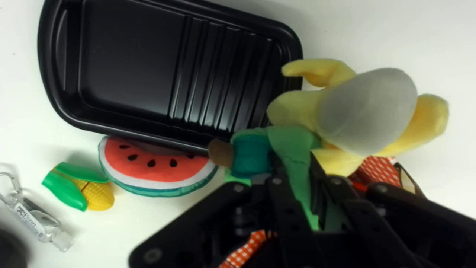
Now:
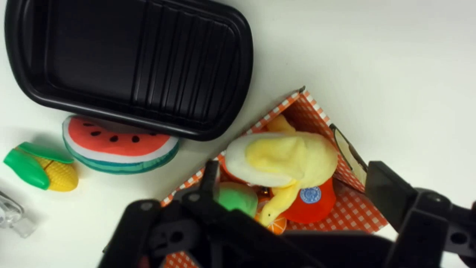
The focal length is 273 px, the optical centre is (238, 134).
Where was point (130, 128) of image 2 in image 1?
[167, 151]
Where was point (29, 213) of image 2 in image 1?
[67, 226]
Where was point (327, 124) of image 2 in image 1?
[392, 162]
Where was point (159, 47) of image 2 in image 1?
[198, 63]
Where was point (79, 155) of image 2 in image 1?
[117, 180]
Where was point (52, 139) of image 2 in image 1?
[87, 157]
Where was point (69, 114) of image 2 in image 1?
[104, 136]
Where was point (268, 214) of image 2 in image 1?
hidden
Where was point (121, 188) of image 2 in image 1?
[156, 206]
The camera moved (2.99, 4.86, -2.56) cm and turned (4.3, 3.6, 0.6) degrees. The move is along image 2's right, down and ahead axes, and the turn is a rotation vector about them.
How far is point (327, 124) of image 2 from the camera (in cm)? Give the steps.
Match in image 1: (392, 162)
Lens distortion: small
With the camera's turn undone = (392, 162) rotated by (-4.3, -3.6, -0.6) degrees = (372, 180)
Parallax in y = 180 - 124 = 56 px
Pixels from centre = 180 - 134 = 46 px
Depth = (focal length × move down - pixels from centre × move ahead) / parallax = (273 × 4.86 - 46 × (-2.56)) / 56 = (1326.78 - (-117.76)) / 56 = 1444.54 / 56 = 25.8 cm
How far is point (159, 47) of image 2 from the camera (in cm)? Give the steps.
Match in image 1: (198, 63)
Lens distortion: small
With the camera's turn undone = (198, 63) rotated by (-4.3, -3.6, -0.6) degrees = (180, 84)
Parallax in y = 84 - 47 = 37 px
Pixels from centre = 84 - 134 = -50 px
Depth = (focal length × move down - pixels from centre × move ahead) / parallax = (273 × 4.86 - (-50) × (-2.56)) / 37 = (1326.78 - 128) / 37 = 1198.78 / 37 = 32.4 cm
